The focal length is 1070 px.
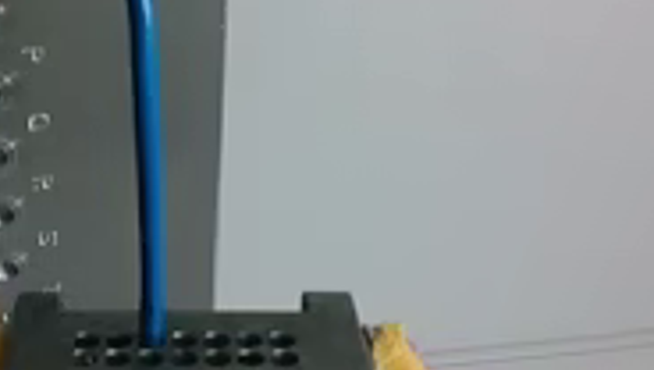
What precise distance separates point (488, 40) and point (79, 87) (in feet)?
1.77

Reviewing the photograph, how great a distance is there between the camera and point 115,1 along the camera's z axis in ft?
0.86

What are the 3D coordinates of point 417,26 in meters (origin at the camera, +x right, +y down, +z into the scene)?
(0.061, -0.108, 0.754)

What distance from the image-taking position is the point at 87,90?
0.28 metres

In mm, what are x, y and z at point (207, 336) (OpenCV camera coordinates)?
(-13, 17, 119)

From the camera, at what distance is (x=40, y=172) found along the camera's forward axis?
285mm

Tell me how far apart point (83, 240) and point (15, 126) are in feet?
0.14

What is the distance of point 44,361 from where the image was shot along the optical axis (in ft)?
0.36

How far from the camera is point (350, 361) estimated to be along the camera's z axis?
116 millimetres

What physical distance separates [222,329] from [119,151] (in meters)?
0.18

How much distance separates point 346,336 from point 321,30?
0.62m

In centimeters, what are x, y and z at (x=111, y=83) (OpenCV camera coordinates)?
(-5.6, -2.7, 27.6)

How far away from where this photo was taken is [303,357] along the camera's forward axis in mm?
116

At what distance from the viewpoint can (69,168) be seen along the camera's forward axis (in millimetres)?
287

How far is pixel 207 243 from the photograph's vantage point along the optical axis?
1.032ft

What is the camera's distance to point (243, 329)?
0.396 feet
